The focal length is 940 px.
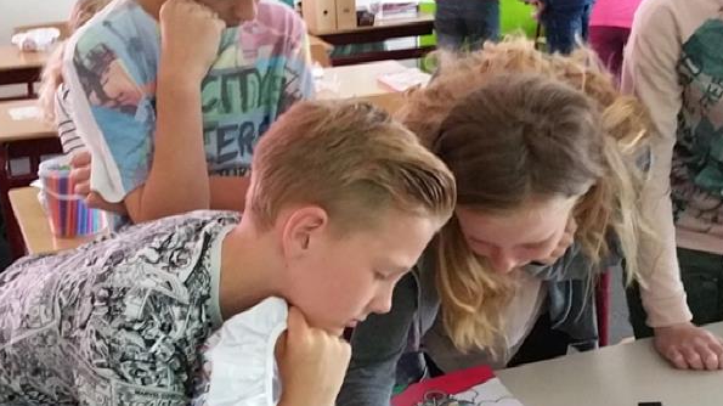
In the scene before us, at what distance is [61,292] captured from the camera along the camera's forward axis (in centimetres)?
76

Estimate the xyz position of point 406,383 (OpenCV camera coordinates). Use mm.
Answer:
(52, 210, 1087)

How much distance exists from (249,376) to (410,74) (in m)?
1.73

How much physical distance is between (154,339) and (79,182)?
0.48 m

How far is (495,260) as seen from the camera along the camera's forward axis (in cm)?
98

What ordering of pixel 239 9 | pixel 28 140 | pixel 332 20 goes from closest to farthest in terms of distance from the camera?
1. pixel 239 9
2. pixel 332 20
3. pixel 28 140

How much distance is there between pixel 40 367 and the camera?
2.62ft

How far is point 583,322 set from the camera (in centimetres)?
125

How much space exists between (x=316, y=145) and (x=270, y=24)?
0.92ft

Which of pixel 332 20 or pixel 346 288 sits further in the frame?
pixel 332 20

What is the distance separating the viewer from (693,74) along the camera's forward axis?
114 centimetres

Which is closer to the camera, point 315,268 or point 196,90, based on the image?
point 315,268

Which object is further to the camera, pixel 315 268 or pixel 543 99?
pixel 543 99

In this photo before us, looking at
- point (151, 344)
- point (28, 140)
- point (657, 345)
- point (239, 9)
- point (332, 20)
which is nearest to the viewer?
point (151, 344)

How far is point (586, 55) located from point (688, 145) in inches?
7.5

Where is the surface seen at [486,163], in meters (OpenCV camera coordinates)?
(0.12, -0.04, 0.92)

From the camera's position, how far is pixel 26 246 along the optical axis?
169cm

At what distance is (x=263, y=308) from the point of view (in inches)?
28.0

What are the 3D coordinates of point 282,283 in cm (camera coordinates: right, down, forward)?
(-6, 6, 72)

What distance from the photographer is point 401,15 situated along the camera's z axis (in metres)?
1.62

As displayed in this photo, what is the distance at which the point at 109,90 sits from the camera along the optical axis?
0.94m

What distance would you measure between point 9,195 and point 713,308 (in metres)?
1.32

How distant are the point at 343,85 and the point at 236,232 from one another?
1575 mm
